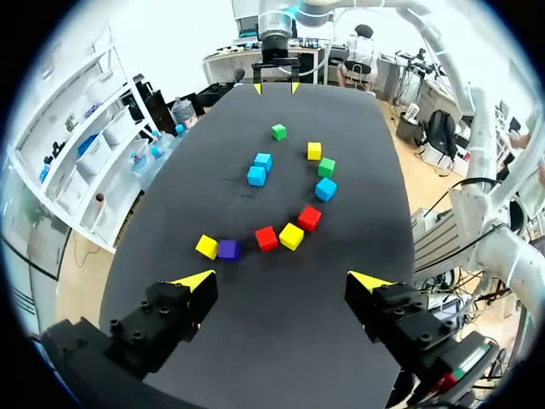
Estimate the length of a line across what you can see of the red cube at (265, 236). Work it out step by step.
Actual size ≈ 3.9 cm
Opposite edges: (262, 228), (271, 249)
Size in pixels = √((271 − 262)² + (249 − 228)²) = 23 px
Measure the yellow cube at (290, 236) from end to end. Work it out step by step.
Actual size ≈ 3.6 cm
Opposite edges: (285, 245), (297, 227)
Size in pixels = √((297 − 285)² + (245 − 227)²) = 22 px
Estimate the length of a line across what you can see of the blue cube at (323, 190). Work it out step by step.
Actual size ≈ 4.4 cm
Opposite edges: (318, 197), (333, 181)
Size in pixels = √((333 − 318)² + (197 − 181)²) = 22 px
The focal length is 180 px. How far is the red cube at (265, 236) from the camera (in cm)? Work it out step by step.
Depth = focal length × actual size / size in pixels = 180 × 3.9 / 23 = 30.5 cm
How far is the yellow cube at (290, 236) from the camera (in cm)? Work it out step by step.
Depth = focal length × actual size / size in pixels = 180 × 3.6 / 22 = 29.5 cm
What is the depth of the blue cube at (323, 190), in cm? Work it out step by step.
Depth = focal length × actual size / size in pixels = 180 × 4.4 / 22 = 36.0 cm
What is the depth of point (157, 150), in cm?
100.8
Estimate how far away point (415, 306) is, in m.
0.055
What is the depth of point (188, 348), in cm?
21.4
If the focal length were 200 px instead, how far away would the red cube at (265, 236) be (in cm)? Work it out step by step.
Depth = focal length × actual size / size in pixels = 200 × 3.9 / 23 = 33.9 cm
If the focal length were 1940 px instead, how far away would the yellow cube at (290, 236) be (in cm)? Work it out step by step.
Depth = focal length × actual size / size in pixels = 1940 × 3.6 / 22 = 317.5 cm
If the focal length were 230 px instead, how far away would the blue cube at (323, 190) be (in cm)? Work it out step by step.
Depth = focal length × actual size / size in pixels = 230 × 4.4 / 22 = 46.0 cm
